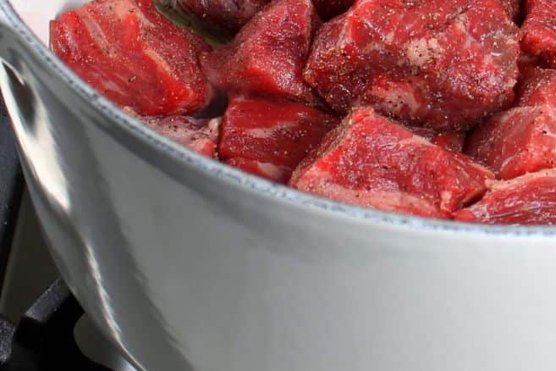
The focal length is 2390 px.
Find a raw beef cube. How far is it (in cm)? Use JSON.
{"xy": [419, 47], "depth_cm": 58.4}
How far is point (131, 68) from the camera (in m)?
0.58
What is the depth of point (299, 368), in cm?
48.1
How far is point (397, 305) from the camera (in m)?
0.46
